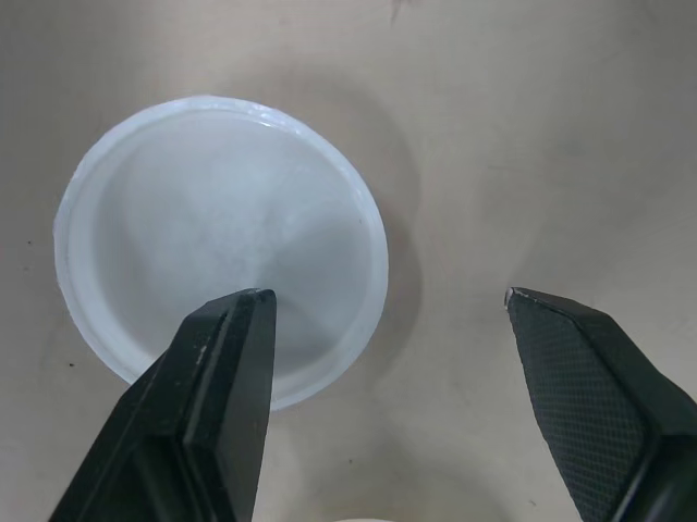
the spot at column 146, row 77 vs the spot at column 159, row 362, which is further away
Answer:
the spot at column 146, row 77
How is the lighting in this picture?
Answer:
Soft and somewhat dim, with faint shadows
Depth reading at the spot @ column 219, row 228? No need to be exact.
Answer:
~101 millimeters
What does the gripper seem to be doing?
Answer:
Reaching to grasp a round white item
The spot at column 442, row 386 vs the spot at column 215, row 338, which is nearer the lens?
Answer:
the spot at column 215, row 338
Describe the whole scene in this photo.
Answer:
A round, white, shallow-looking item with a raised rim sits on a plain beige surface. Two black gripper fingers reach in from the bottom and right, with the left one overlapping the item. A sliver of another pale object shows at the bottom edge, and a few small dark specks dot the surface.
